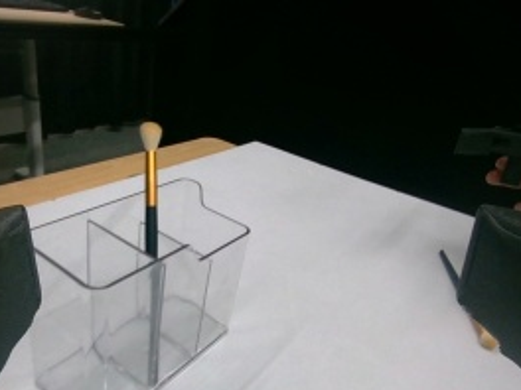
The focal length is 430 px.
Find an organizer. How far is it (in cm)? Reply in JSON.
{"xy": [137, 310], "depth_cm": 21.0}
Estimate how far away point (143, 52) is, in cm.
265.3
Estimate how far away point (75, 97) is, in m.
2.465
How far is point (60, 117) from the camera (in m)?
2.443
